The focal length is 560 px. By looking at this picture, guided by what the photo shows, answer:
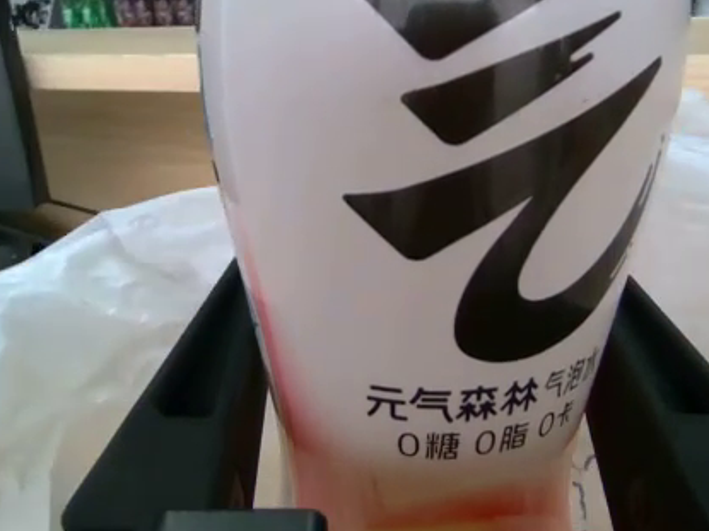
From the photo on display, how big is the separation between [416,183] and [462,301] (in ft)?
0.05

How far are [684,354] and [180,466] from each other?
0.253 ft

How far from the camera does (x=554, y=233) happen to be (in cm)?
6.5

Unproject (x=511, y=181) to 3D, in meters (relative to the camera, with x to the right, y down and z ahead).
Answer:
(0.017, -0.009, 0.060)

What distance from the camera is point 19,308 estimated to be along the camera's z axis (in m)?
0.15

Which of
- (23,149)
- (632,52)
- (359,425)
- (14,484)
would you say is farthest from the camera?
(23,149)

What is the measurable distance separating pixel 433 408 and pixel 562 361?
0.02 meters

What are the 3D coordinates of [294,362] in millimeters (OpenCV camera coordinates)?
(-9, 14, 80)

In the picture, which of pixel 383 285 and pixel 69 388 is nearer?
pixel 383 285

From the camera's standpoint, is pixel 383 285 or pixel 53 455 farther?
pixel 53 455

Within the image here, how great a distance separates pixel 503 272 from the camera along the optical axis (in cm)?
6.6

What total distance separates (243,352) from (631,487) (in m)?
0.07

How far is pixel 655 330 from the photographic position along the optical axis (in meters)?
0.09

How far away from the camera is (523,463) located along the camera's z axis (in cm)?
8.4

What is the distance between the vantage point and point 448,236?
63mm

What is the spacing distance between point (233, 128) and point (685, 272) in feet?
0.47

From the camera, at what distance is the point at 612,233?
0.224 feet

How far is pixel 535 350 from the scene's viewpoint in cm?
7.3

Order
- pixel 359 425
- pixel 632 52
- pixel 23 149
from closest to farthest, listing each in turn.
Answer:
pixel 632 52
pixel 359 425
pixel 23 149

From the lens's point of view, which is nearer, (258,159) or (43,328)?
(258,159)

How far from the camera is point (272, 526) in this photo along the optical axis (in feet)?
0.20

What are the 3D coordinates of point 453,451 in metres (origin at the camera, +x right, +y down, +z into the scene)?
(0.014, 0.027, 0.079)

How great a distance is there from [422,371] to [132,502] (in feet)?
0.13
